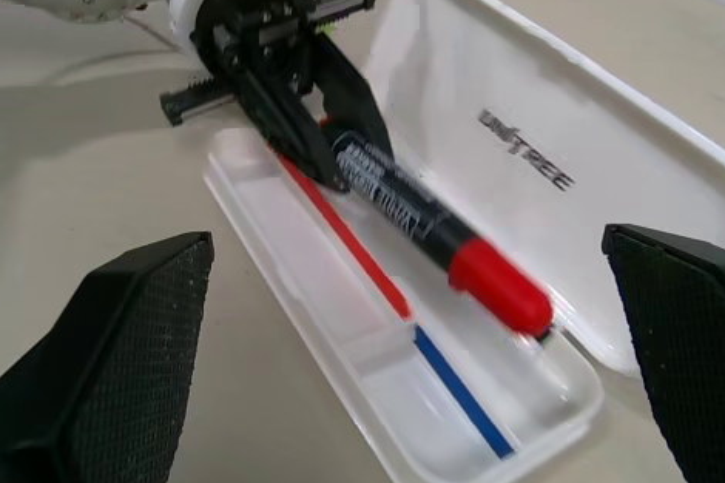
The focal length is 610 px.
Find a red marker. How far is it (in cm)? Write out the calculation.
Pixel: (478, 267)
Edges: (420, 249), (451, 213)
Apparent span = √((451 − 420)² + (249 − 213)²) = 48 px
Actual span ≈ 2.1 cm
Distance = focal length × actual span ÷ apparent span = 610 × 2.1 ÷ 48 = 26.7 cm
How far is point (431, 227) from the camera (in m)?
0.261
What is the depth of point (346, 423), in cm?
23.6
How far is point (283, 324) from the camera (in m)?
0.270
